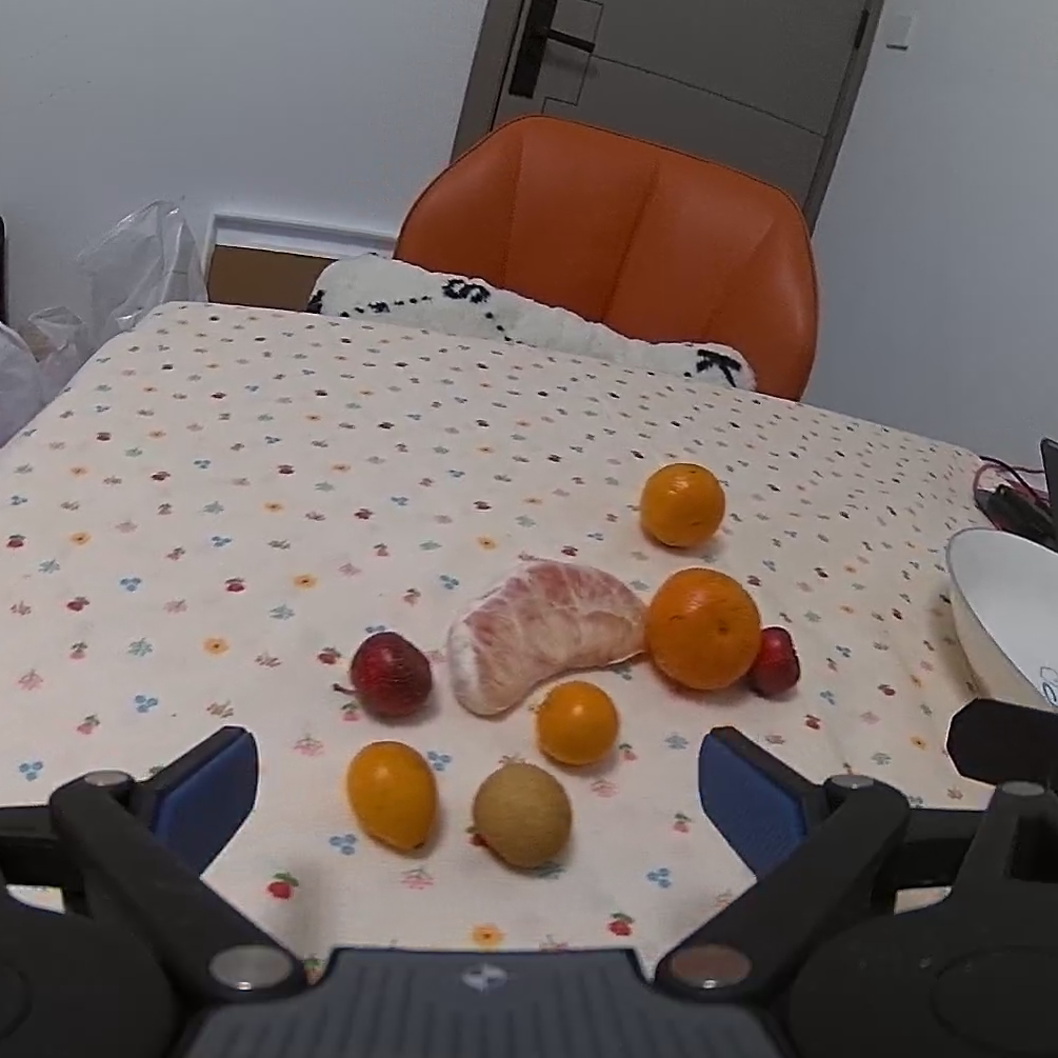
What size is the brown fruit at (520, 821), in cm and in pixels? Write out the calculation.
Physical size ≈ 2.6 cm
Edge pixels: (491, 853), (558, 782)
Size in the image = sqrt((558 - 491)^2 + (853 - 782)^2) = 98 px
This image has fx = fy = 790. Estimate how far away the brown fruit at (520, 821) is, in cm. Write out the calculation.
Depth = focal length * physical size / size in the image = 790 * 2.6 / 98 = 21.0 cm
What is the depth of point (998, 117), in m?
1.06
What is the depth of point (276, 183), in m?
1.53
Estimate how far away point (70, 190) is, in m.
1.45
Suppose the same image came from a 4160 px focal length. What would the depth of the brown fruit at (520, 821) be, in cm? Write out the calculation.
Depth = focal length * physical size / size in the image = 4160 * 2.6 / 98 = 110.4 cm
